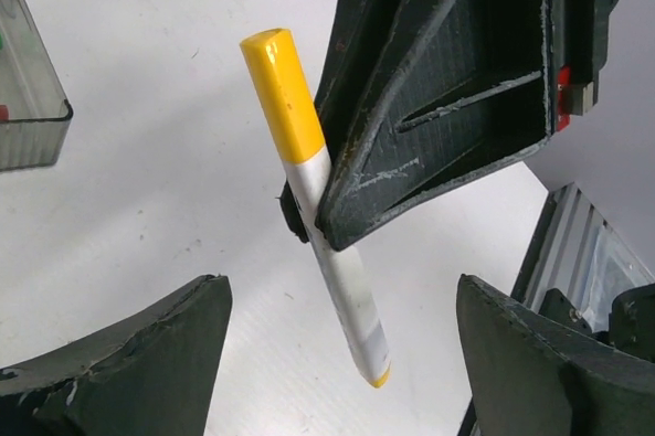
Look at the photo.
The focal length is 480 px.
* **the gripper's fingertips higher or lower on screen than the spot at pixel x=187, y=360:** higher
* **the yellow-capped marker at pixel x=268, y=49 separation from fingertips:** 73 mm
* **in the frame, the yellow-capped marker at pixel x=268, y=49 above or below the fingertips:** above
